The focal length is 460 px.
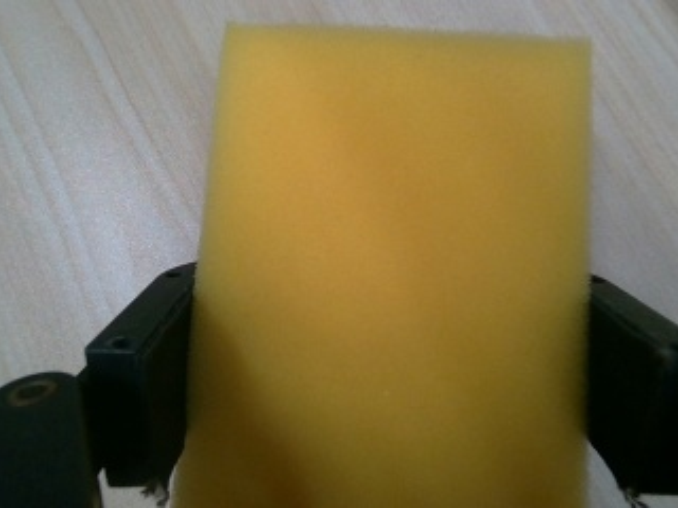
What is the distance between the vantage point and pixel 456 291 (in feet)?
0.227

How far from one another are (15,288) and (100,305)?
2.3cm

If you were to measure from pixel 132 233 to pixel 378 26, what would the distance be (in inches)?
3.28

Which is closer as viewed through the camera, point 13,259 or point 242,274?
point 242,274

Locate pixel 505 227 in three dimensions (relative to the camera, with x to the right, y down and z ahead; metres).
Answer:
(0.025, -0.004, 0.070)

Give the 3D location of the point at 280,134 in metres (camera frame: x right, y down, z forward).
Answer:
(-0.009, -0.018, 0.071)

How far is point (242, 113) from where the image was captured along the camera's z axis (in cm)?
7.1

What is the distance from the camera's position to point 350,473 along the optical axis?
6.8 centimetres

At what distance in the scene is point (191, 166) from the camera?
11.8cm

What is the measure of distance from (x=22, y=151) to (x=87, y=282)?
0.133 ft

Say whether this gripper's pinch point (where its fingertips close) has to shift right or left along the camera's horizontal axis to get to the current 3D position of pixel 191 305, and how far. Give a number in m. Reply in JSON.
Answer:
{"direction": "left", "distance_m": 0.030}

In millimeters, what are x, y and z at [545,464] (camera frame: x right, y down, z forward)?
(31, 31, 69)

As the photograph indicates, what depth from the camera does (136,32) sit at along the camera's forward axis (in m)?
0.122

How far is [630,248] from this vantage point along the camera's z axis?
11.2 cm

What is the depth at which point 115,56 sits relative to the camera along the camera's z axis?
0.122 m

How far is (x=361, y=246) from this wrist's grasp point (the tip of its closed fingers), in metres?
0.044

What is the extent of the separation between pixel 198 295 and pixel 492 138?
52 mm

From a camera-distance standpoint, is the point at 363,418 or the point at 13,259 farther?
the point at 13,259

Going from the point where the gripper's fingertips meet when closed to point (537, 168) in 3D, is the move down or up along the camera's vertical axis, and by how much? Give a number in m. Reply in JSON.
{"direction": "up", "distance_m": 0.020}

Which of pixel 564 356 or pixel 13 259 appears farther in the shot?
pixel 13 259

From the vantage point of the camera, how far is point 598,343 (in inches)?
2.80

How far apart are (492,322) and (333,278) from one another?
25mm

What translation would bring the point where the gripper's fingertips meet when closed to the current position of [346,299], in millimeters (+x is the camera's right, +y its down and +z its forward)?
(-5, 0, -43)

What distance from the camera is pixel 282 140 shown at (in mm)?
71
